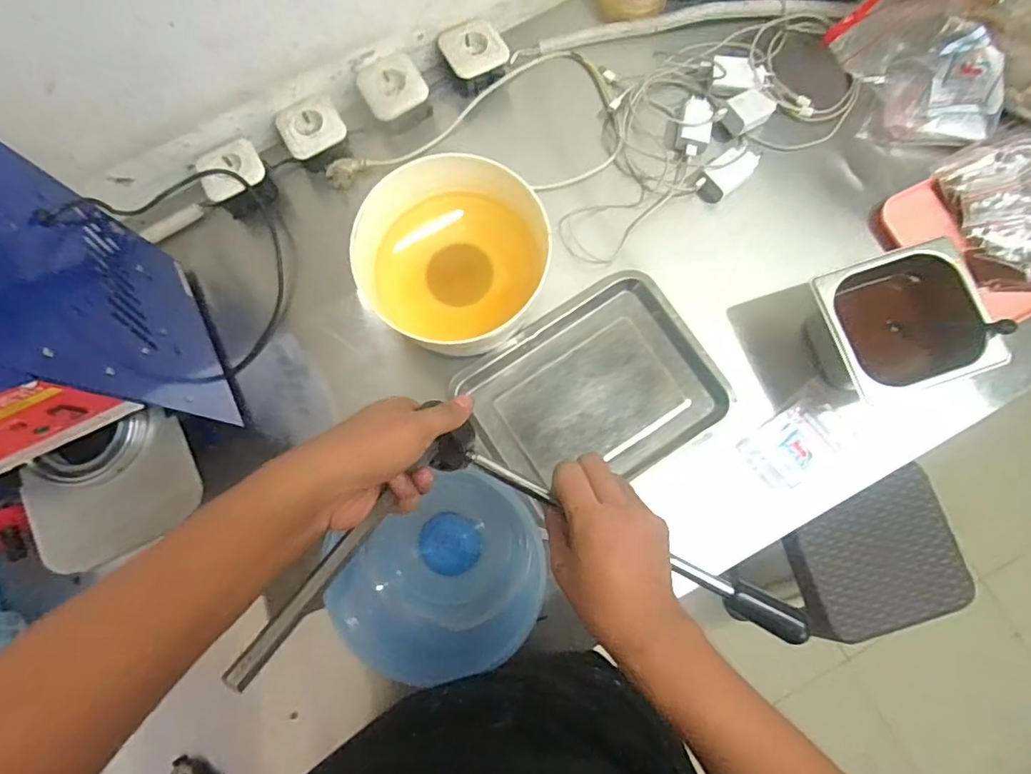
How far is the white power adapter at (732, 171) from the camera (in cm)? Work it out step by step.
Edge pixels: (699, 198), (758, 154)
True span ~ 10.1 cm
Apparent span = sqrt((758 - 699)**2 + (198 - 154)**2) = 74 px
Focal length ~ 570 px
Depth = focal length * true span / apparent span = 570 * 10.1 / 74 = 77.8 cm
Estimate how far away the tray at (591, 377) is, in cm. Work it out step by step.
Edge pixels: (483, 453), (683, 321)
True span ~ 31.1 cm
Apparent span = sqrt((683 - 483)**2 + (453 - 321)**2) = 240 px
Depth = focal length * true span / apparent span = 570 * 31.1 / 240 = 73.9 cm
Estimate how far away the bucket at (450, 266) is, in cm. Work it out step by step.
Edge pixels: (449, 152), (449, 356)
True span ~ 25.1 cm
Apparent span = 356 - 152 = 204 px
Depth = focal length * true span / apparent span = 570 * 25.1 / 204 = 70.1 cm
